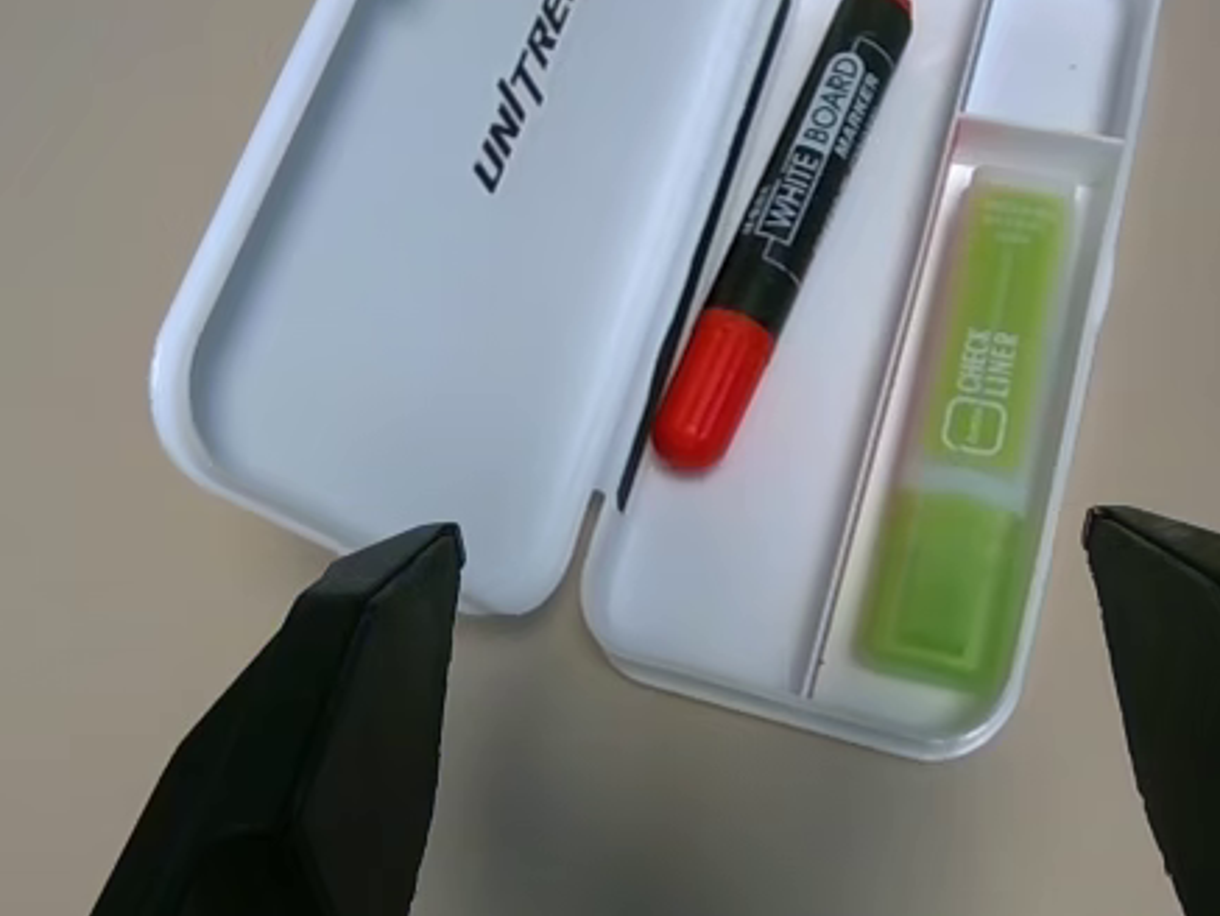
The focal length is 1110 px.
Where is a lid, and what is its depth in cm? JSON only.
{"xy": [425, 303], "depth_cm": 19.2}
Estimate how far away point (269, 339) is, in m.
0.167
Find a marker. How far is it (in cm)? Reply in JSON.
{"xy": [766, 261], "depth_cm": 23.2}
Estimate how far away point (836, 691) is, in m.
0.216
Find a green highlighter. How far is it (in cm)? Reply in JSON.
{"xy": [939, 615], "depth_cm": 20.8}
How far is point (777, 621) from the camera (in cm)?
22.1
